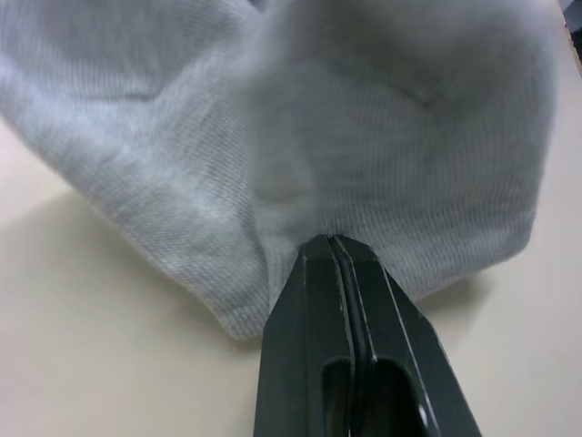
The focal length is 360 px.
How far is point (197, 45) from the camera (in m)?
0.097
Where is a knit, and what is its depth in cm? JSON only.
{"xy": [365, 119], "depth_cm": 8.6}
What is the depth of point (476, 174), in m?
0.084
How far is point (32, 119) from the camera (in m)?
0.080
